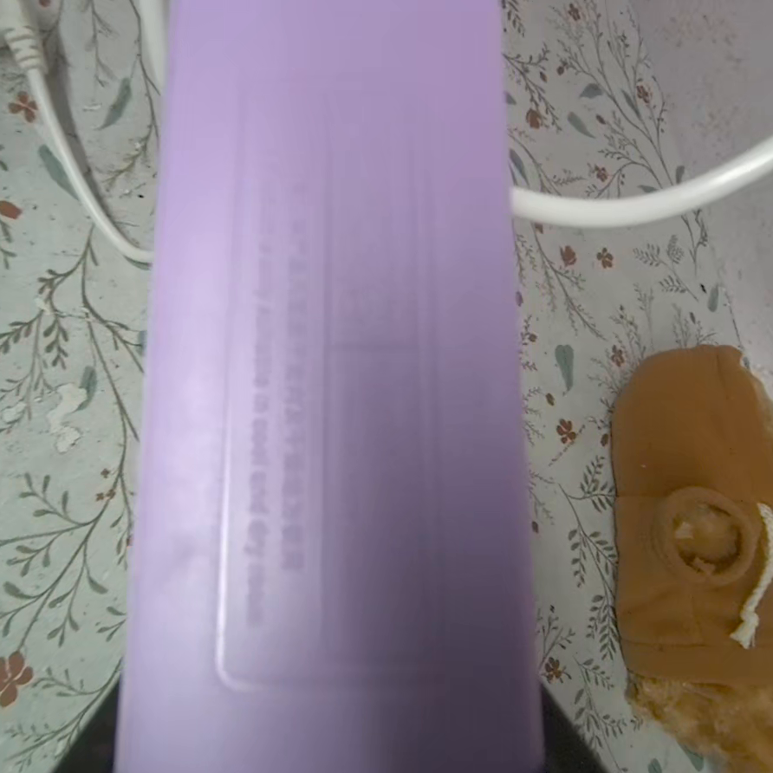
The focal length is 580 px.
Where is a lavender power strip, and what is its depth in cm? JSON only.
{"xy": [331, 750], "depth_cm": 6.6}
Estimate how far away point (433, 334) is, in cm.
7.8
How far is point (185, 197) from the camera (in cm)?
8.1
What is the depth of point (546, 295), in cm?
43.1
